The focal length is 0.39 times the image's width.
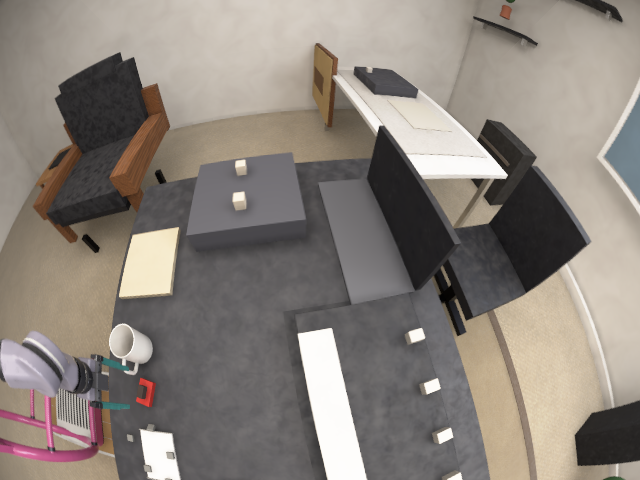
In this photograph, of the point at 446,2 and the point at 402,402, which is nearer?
the point at 402,402

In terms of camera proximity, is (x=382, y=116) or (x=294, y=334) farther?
(x=382, y=116)

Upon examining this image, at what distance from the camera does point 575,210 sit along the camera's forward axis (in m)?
1.395

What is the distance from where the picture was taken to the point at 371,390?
46.7cm

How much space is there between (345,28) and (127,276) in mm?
2922

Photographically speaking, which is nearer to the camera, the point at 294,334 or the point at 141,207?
the point at 294,334

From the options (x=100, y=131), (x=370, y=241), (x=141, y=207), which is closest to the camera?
(x=370, y=241)

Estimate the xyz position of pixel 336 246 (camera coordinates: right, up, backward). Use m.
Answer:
(0.049, -0.019, -0.727)

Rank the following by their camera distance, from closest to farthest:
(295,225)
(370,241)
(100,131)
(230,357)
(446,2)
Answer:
(230,357) → (295,225) → (370,241) → (100,131) → (446,2)

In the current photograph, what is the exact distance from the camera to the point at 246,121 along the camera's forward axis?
2.592m

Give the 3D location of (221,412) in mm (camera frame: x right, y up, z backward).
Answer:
(-234, -409, -453)

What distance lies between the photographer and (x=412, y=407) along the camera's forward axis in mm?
441

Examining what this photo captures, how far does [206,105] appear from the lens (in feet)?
7.980

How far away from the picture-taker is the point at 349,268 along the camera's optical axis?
0.686 metres

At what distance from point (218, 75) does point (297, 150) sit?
1349 millimetres

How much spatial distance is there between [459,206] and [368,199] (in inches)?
60.95

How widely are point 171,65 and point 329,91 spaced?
5.977 feet

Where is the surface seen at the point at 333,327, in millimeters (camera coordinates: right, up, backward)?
(32, -205, -552)

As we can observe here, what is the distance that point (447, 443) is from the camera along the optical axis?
0.380 m

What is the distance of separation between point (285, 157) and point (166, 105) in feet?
8.482

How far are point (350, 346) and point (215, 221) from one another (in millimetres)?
494

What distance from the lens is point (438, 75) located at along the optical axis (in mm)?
2554

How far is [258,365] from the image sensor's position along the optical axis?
532 millimetres
